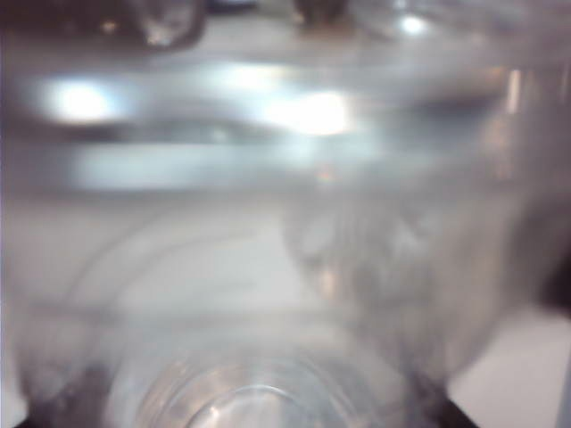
[request] From the camera, how far is the surface at [524, 394]?
(1) 160 millimetres
(2) 74 millimetres
(3) 343 millimetres
[reply] 1
